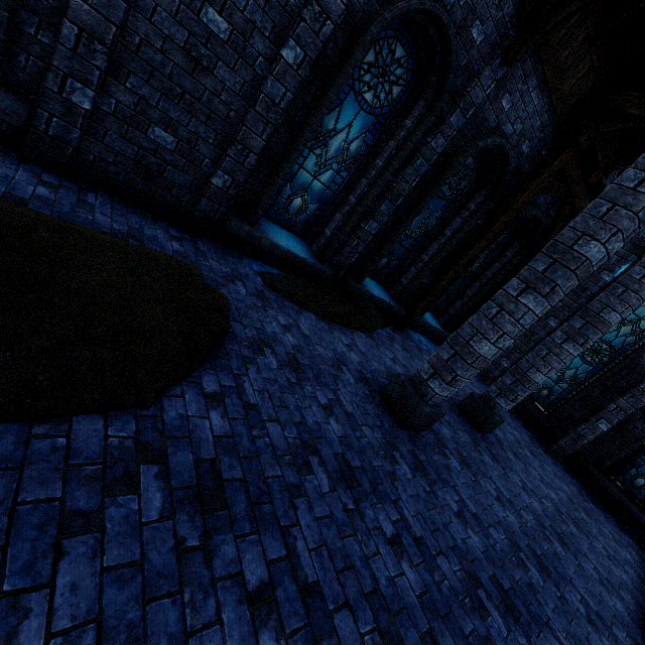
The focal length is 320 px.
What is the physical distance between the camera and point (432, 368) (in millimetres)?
4699

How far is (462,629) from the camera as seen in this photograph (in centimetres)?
269

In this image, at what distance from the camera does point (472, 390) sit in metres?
9.40

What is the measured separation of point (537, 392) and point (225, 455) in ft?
37.7

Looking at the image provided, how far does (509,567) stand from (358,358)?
337 centimetres

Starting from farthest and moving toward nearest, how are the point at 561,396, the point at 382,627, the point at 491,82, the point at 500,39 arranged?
the point at 561,396
the point at 491,82
the point at 500,39
the point at 382,627

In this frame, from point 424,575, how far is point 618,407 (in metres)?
9.48

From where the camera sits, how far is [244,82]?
4.37 m

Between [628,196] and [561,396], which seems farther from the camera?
[561,396]

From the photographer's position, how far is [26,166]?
3.79 meters

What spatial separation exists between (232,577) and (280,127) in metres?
5.40

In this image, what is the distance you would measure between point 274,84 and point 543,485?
9.03 metres

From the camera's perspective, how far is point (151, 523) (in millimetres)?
1866

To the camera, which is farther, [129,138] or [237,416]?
[129,138]

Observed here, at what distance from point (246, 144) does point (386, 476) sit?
491 cm

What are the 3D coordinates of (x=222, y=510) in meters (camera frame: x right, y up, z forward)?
(-0.68, -1.27, 2.18)

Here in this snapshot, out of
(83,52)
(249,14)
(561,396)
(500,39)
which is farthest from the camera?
(561,396)

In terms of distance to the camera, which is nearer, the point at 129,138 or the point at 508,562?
the point at 508,562

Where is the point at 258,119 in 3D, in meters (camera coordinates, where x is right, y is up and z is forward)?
(-0.93, 2.94, 4.67)

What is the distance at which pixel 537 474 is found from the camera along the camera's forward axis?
7.25 metres

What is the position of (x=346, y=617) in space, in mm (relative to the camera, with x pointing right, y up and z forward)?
(159, -1975, 2160)

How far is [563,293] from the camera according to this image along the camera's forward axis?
4102 mm

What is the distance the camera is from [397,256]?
8.43 m
